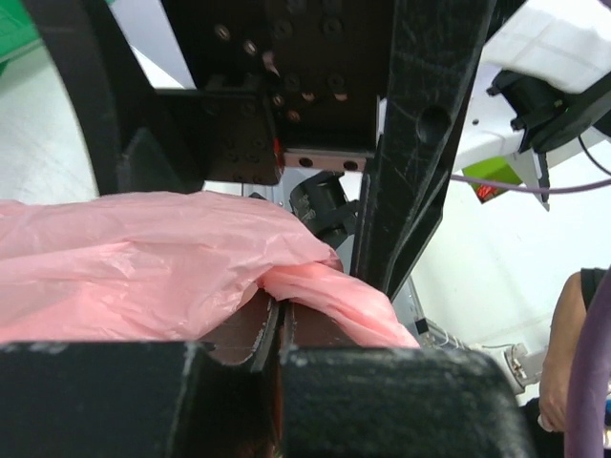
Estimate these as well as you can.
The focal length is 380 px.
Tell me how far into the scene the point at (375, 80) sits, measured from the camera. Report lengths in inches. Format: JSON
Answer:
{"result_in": 5.0}
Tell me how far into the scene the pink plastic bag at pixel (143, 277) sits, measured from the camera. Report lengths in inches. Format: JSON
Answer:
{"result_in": 3.4}
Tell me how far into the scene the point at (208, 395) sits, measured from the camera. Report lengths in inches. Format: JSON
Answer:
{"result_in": 1.7}
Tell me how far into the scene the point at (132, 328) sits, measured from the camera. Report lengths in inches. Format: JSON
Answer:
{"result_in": 3.2}
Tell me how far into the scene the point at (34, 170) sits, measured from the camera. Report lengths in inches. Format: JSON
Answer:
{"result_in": 12.5}
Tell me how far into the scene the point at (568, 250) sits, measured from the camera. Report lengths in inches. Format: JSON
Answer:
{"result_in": 83.4}
